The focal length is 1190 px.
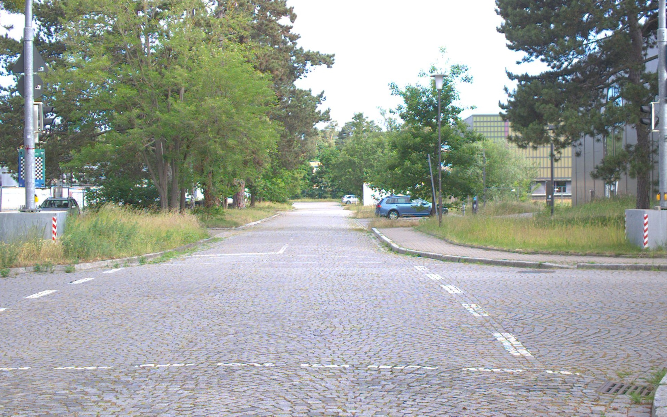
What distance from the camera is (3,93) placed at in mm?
61055

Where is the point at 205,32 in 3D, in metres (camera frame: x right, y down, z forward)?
(-6.21, -8.41, 58.59)

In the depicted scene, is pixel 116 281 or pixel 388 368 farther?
pixel 116 281

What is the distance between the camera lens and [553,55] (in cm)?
4526

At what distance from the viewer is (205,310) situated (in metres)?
15.0

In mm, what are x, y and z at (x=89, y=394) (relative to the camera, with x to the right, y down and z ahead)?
(-1844, 1441, 9066)

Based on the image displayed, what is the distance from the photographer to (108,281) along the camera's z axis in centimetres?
2052

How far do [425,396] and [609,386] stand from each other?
171 cm

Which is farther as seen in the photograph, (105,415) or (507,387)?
(507,387)

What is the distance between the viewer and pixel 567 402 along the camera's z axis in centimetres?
890

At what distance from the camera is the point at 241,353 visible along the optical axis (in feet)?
36.0

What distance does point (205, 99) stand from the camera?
54000mm

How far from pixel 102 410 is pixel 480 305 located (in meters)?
7.89

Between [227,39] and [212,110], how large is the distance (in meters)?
8.34

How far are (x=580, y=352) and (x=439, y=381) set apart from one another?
2398mm

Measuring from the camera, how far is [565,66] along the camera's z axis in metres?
45.7

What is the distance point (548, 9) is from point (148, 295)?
29.9 m

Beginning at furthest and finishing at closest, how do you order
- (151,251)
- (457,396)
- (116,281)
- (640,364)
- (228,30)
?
1. (228,30)
2. (151,251)
3. (116,281)
4. (640,364)
5. (457,396)

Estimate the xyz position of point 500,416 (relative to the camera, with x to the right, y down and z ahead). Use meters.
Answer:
(1.19, 1.49, 8.40)

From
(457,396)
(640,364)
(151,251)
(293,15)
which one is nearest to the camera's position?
(457,396)

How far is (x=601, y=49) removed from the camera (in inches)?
1584

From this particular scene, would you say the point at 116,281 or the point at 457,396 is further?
the point at 116,281

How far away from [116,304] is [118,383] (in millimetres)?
6779
